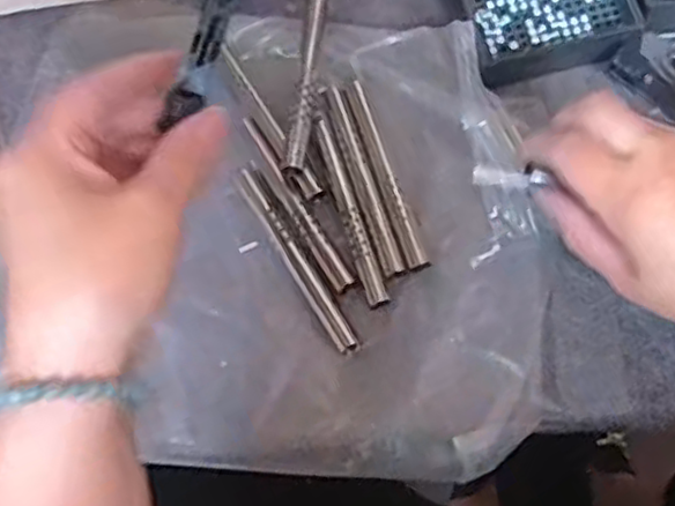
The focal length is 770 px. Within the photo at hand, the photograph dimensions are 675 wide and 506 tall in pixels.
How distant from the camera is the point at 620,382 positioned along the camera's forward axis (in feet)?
1.127

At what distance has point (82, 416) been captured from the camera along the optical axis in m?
0.275

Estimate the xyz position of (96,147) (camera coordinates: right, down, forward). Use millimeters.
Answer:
(-87, -40, 308)

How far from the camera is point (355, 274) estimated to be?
381 mm

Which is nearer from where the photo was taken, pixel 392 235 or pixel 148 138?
pixel 148 138

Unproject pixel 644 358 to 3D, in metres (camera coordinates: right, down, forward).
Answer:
(0.143, 0.050, 0.343)

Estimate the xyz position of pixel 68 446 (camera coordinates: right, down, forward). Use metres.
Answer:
(-0.084, 0.062, 0.275)

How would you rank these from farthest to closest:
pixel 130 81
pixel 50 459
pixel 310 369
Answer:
pixel 310 369 → pixel 130 81 → pixel 50 459

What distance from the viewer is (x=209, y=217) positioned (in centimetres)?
41.1

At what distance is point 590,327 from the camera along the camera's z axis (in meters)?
0.354

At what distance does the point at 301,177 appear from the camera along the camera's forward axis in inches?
15.82

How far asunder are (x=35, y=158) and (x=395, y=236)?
0.163 metres

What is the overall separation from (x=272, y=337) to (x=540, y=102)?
18.1cm

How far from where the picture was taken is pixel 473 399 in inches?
13.92

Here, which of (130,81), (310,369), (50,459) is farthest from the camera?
(310,369)

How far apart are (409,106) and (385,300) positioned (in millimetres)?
108

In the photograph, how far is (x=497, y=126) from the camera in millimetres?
399

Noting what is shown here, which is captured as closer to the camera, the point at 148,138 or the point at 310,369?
the point at 148,138

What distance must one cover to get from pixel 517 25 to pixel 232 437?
253 mm

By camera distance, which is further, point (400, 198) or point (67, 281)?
point (400, 198)

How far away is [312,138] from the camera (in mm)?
409

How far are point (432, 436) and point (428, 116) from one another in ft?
0.544

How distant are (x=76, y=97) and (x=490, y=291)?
7.66 inches
